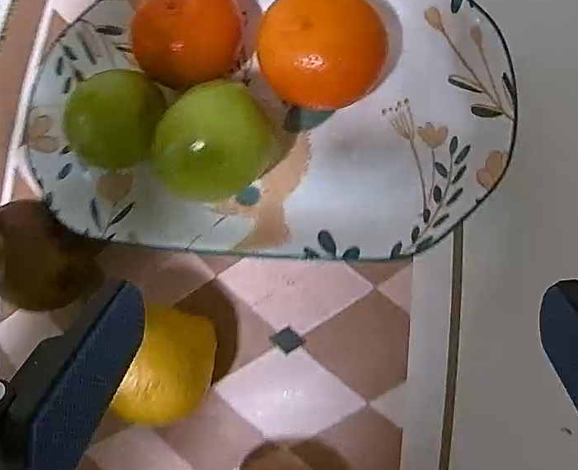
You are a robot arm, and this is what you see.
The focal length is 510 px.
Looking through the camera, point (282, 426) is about 25.8 centimeters away.
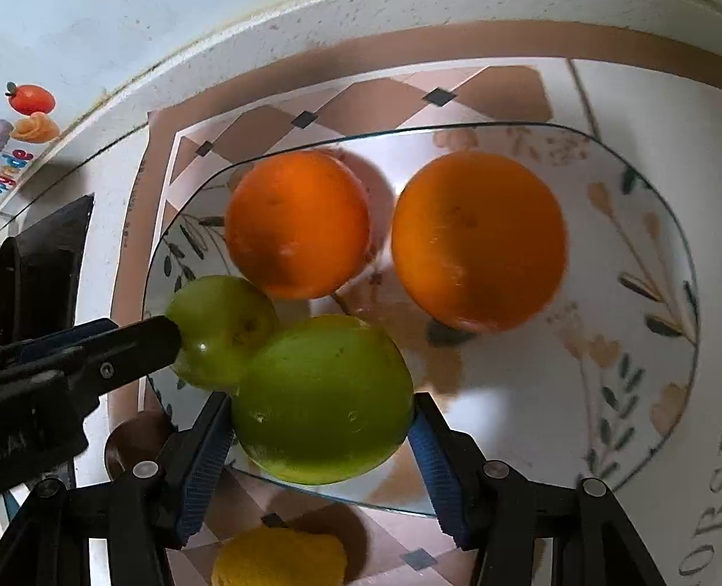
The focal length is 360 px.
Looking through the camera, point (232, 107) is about 22.5 centimeters away.
